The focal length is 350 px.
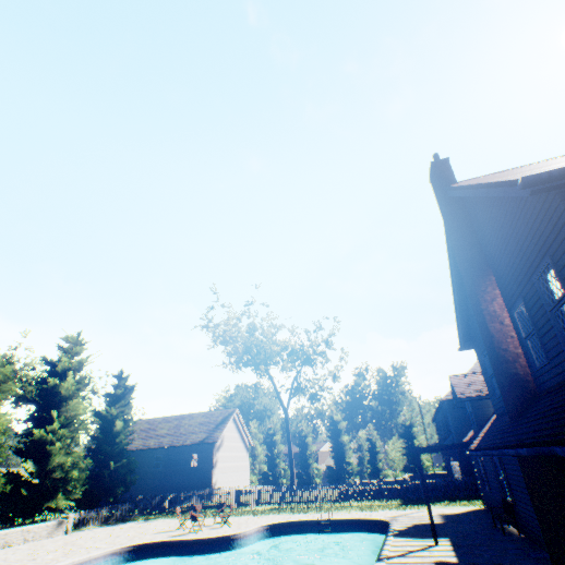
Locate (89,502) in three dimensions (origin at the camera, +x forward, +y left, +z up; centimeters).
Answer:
(2959, 1601, -1830)

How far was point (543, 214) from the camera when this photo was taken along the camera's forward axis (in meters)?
6.42

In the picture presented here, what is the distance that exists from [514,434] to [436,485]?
2455 centimetres

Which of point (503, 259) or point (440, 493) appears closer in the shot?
point (503, 259)

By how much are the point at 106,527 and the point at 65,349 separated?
43.6ft

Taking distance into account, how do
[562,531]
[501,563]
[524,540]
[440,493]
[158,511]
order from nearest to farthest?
1. [562,531]
2. [501,563]
3. [524,540]
4. [440,493]
5. [158,511]

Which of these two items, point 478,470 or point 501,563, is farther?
point 478,470

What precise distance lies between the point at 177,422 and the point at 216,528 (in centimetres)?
3109

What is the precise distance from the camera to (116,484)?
3034 centimetres

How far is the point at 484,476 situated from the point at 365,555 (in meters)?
7.58

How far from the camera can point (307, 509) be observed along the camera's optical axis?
23.9m

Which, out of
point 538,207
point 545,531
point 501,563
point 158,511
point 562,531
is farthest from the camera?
point 158,511

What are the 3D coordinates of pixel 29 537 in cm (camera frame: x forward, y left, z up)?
(2010, 1420, -1434)

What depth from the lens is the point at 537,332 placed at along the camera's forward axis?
7.76 metres

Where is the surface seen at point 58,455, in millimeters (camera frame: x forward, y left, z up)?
(23817, 14979, -11565)

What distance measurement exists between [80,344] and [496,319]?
30.2m

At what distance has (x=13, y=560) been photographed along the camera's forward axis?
51.5 feet

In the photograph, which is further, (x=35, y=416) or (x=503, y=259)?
(x=35, y=416)

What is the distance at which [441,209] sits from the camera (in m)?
12.3

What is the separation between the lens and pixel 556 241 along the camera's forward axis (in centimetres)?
616

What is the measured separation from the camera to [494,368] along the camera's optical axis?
9.65 metres

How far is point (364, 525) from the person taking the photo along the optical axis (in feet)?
62.6

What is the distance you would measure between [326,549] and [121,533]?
11.8 m
